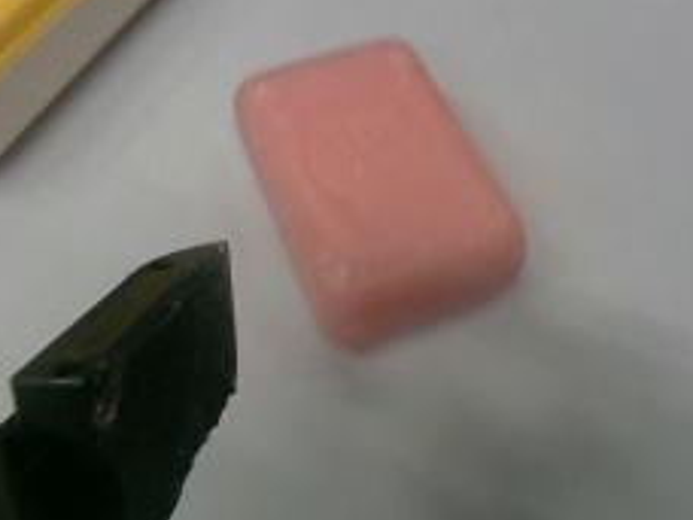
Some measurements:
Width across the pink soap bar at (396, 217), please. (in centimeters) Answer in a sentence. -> The real width of the pink soap bar at (396, 217) is roughly 5.0 cm.
